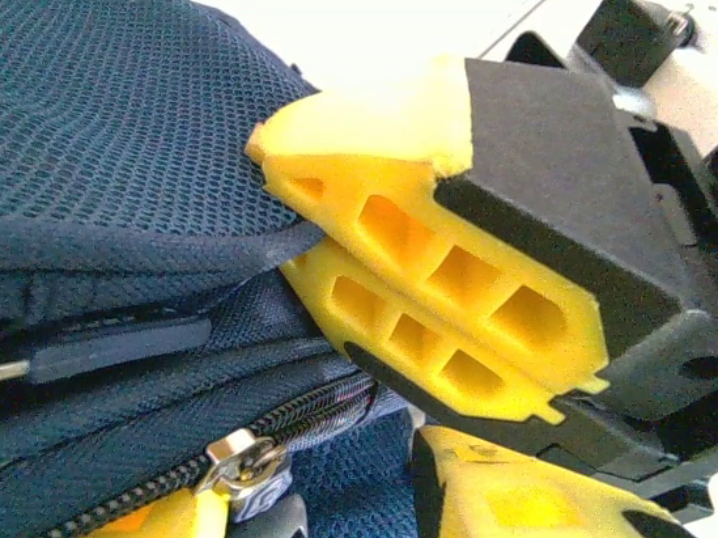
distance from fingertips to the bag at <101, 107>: 0.070 m
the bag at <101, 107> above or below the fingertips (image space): above
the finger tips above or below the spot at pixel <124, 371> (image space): below
